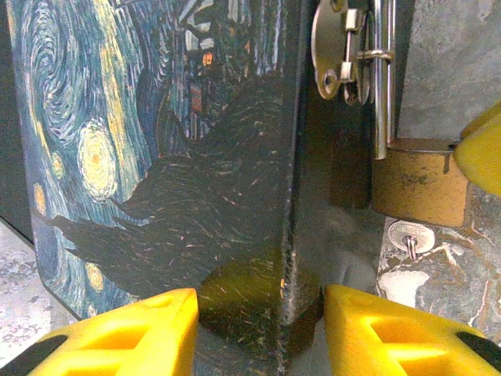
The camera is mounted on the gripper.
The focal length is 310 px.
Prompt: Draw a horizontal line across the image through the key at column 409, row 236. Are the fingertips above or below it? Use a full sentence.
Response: In the image, the fingertips are below the key at column 409, row 236.

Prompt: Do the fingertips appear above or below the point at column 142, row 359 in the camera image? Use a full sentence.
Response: The fingertips appear above the point at column 142, row 359 in the camera image.

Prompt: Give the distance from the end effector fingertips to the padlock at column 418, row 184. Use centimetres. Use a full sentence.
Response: The padlock at column 418, row 184 is located 6.2 cm from the end effector's fingertips.

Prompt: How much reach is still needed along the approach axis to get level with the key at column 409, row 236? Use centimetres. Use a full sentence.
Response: The axial distance from the jaws to the key at column 409, row 236 is 4.2 cm.

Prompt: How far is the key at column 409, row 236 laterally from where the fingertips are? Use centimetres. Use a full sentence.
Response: I need to move sideways to line up with the key at column 409, row 236, and the move is 6.5 cm right.

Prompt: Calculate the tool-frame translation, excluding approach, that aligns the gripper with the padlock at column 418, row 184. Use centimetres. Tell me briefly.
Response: You'd move 5.0 cm right and 3.1 cm up.

